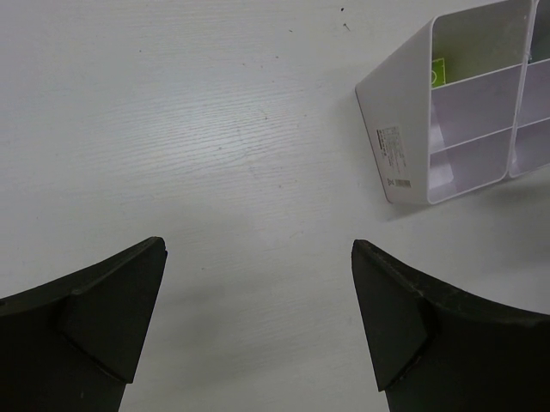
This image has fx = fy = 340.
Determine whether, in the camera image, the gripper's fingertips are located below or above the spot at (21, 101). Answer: below
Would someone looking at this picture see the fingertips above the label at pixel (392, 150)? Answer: no
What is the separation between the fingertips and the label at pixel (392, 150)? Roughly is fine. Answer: 239 mm
